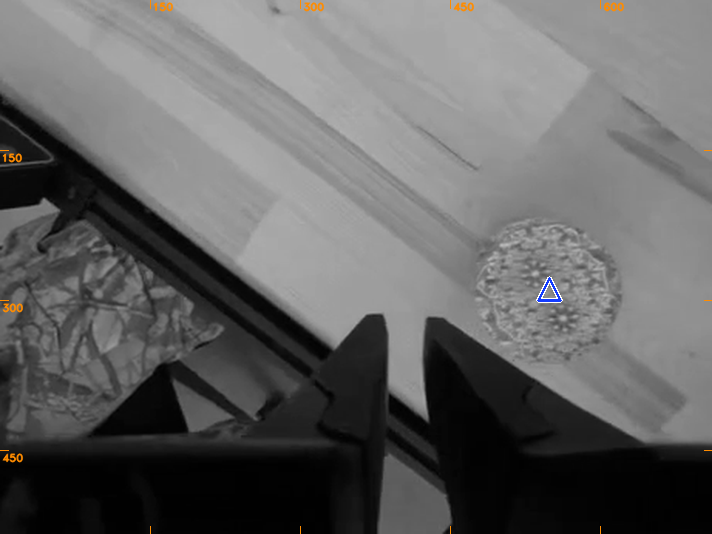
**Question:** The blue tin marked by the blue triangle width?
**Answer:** around 0.060 m

